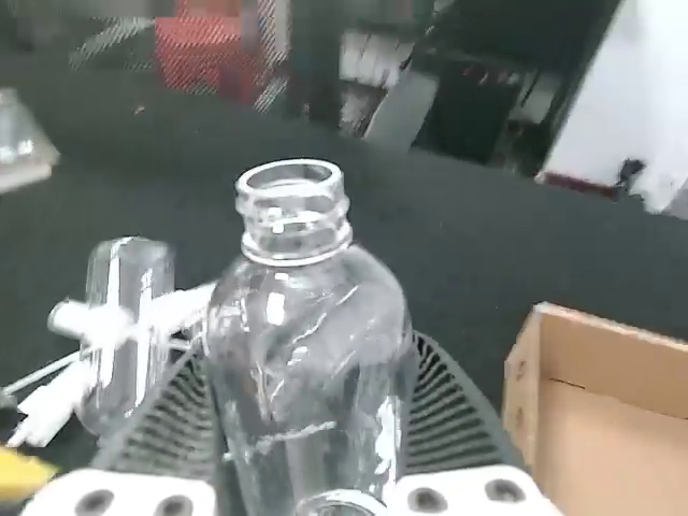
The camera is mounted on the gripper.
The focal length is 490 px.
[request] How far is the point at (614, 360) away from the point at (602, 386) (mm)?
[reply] around 22 millimetres
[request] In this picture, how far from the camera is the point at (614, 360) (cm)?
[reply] around 26.0 centimetres
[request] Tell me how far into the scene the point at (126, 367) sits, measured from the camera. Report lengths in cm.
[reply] around 26.3 centimetres
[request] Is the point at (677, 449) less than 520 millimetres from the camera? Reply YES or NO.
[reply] YES
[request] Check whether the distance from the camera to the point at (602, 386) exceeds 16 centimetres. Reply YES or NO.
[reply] YES
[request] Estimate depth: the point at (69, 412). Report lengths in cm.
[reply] around 24.5 centimetres
